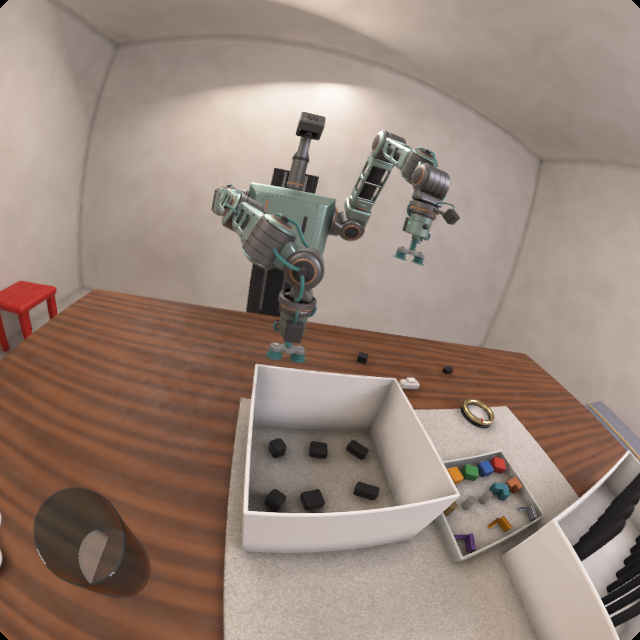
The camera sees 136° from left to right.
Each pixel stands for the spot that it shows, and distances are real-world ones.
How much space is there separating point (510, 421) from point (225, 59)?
2936 millimetres

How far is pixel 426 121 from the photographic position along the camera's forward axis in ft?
6.130

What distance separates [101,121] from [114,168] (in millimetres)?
563

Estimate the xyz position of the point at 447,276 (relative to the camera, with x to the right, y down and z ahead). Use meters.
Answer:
(1.333, -0.455, 2.577)

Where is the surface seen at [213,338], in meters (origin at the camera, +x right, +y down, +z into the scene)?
(-0.264, 0.046, 0.632)

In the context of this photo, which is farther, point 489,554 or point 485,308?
point 485,308

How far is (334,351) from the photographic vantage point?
0.717m

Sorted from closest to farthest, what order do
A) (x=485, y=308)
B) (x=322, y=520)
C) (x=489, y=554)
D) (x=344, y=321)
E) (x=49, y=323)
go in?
(x=322, y=520) < (x=489, y=554) < (x=49, y=323) < (x=344, y=321) < (x=485, y=308)

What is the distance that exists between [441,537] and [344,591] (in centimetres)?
16.3

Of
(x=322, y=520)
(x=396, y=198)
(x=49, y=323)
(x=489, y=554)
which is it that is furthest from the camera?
(x=396, y=198)

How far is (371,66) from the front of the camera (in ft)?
5.232

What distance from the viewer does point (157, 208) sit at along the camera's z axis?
1923mm

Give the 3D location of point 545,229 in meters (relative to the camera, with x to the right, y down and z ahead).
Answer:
(2.511, -1.008, 2.137)

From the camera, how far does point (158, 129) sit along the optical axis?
63.43 inches

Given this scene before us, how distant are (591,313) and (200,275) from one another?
3.650 metres

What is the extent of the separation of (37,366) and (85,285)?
259.8 centimetres

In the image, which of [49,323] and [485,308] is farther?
[485,308]

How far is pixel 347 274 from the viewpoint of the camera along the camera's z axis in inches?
95.93

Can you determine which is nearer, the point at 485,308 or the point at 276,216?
the point at 276,216

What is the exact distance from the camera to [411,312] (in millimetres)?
2702

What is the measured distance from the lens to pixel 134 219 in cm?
191.8

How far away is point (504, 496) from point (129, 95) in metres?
3.276

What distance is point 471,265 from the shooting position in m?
2.557
